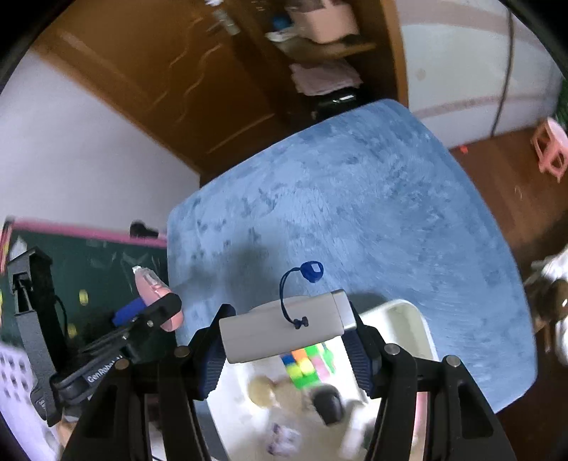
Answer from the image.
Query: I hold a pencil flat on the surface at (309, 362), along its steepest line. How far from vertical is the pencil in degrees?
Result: 89°
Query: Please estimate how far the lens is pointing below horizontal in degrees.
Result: 58°
